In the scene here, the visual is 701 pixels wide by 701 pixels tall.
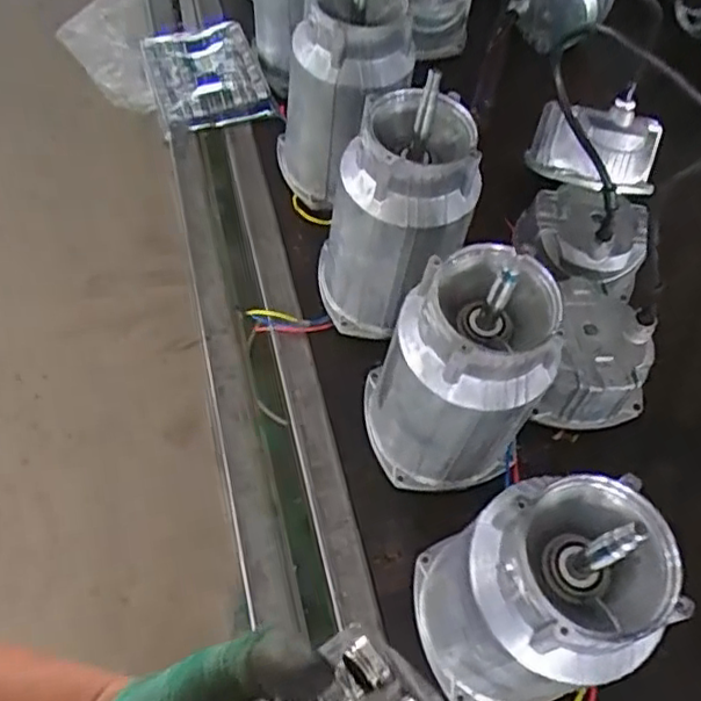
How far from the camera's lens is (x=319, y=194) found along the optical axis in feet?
2.499

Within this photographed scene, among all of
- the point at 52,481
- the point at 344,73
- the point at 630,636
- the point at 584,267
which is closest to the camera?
the point at 630,636

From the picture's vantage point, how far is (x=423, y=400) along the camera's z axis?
501 mm

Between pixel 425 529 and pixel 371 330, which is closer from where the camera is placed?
pixel 425 529

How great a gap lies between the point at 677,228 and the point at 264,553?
65.5 cm

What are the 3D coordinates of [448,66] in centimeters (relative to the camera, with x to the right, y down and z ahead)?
(13.0, -37.8, 91.3)

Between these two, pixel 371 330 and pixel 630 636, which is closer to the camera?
pixel 630 636

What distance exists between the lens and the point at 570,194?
71.7 centimetres

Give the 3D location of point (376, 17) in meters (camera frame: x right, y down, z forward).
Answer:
(0.025, -0.316, 0.649)

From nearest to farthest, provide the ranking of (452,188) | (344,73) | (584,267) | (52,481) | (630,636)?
(630,636) → (452,188) → (344,73) → (584,267) → (52,481)

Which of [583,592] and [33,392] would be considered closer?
[583,592]

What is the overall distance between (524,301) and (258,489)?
284 millimetres

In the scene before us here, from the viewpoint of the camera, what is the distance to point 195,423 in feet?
5.084

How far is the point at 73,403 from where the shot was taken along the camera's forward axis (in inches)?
60.33

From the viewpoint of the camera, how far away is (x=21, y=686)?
0.320 m

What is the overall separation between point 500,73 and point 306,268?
380 millimetres

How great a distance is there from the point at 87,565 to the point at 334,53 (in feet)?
4.093

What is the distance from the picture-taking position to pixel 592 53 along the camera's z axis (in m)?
0.766

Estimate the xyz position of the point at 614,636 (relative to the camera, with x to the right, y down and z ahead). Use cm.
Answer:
(13.9, 15.1, 37.2)

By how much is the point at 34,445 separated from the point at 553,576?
1371 millimetres

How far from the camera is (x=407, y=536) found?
593 mm

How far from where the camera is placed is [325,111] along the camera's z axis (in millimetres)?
673

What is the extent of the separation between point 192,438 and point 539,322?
1.163 meters
